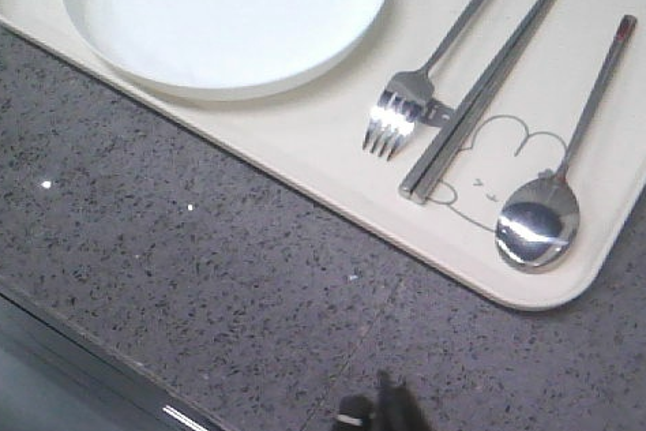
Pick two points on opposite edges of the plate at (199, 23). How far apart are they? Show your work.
True size ≈ 16.2 cm
Opposite edges: (72, 24), (370, 24)
Size in the image = 370 − 72 = 298 px
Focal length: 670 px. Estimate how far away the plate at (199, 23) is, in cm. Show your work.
Depth = focal length × true size ÷ size in the image = 670 × 16.2 ÷ 298 = 36.4 cm
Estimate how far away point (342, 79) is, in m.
0.369
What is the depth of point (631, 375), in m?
0.296
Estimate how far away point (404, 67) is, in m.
0.374
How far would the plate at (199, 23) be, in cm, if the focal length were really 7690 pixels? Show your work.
Depth = focal length × true size ÷ size in the image = 7690 × 16.2 ÷ 298 = 418.0 cm
